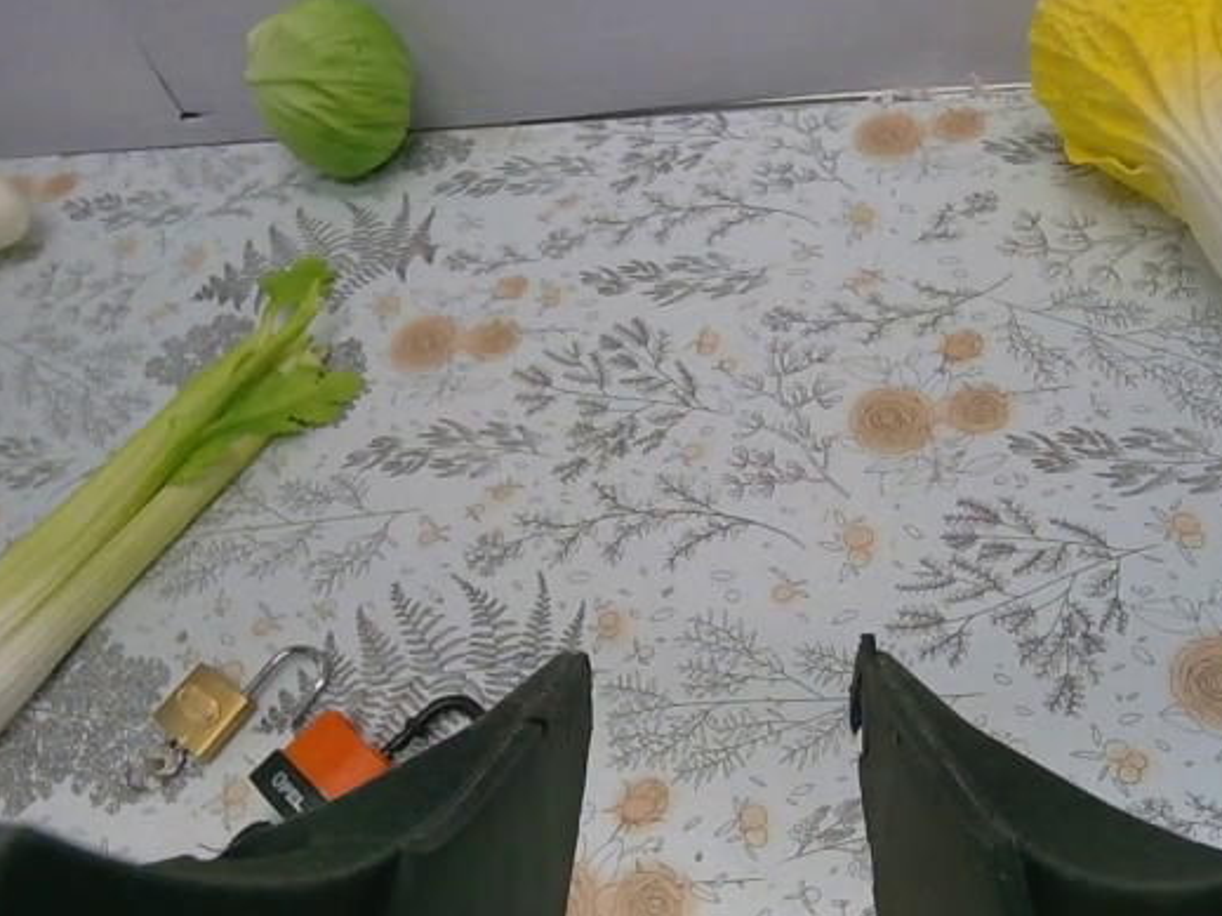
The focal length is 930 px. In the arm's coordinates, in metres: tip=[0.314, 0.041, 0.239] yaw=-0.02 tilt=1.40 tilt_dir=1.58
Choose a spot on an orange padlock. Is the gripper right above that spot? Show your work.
Orange padlock: pixel (330, 754)
Spot straight below the gripper: (821, 905)
Error right in the picture ≈ -0.197 m
Error up in the picture ≈ 0.058 m
Picture right, in the arm's axes = (cos(yaw), sin(yaw)) = (cos(-0.02), sin(-0.02)) = (1.000, -0.020)
Picture up, in the arm's axes = (-sin(yaw), cos(yaw)) = (0.020, 1.000)
Move = error right * picture right + error up * picture up = -0.197 * (1.000, -0.020) + 0.058 * (0.020, 1.000) = (-0.196, 0.062) m
Goal = tip + move = (0.314, 0.041) + (-0.196, 0.062) = (0.118, 0.103) m
Length of the move = sqrt((-0.196)^2 + 0.062^2) = 0.206 m
Lined up (within 0.02 m)? 0.206 >= 0.02, so no
